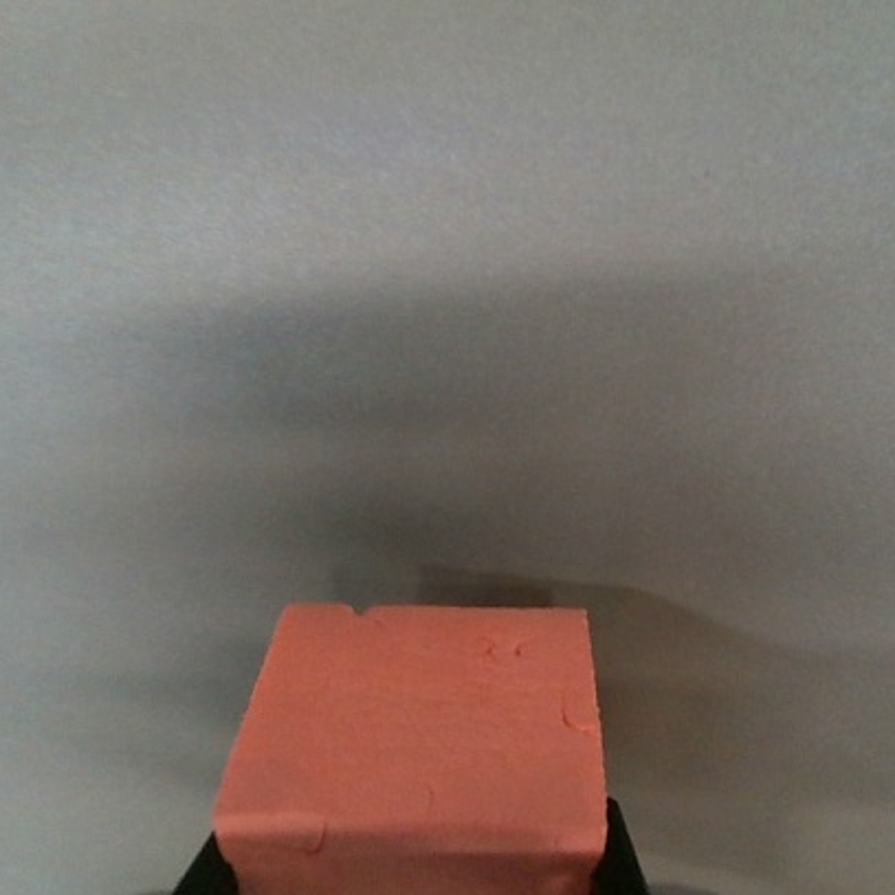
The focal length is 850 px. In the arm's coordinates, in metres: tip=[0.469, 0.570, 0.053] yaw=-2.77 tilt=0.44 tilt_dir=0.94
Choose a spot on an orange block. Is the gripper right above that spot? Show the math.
Orange block: pixel (421, 748)
Spot straight below the gripper: (424, 840)
Offset right in the picture ≈ 0.007 m
Offset up in the picture ≈ 0.033 m
Picture right, in the arm's axes = (cos(yaw), sin(yaw)) = (cos(-2.77), sin(-2.77)) = (-0.932, -0.363)
Picture up, in the arm's axes = (-sin(yaw), cos(yaw)) = (0.363, -0.932)
Move = offset right * picture right + offset up * picture up = 0.007 * (-0.932, -0.363) + 0.033 * (0.363, -0.932) = (0.005, -0.033) m
Goal = tip + move = (0.469, 0.570) + (0.005, -0.033) = (0.474, 0.537) m
Length of the move = sqrt(0.005^2 + (-0.033)^2) = 0.033 m
Lined up (within 0.02 m)? 0.033 >= 0.02, so no
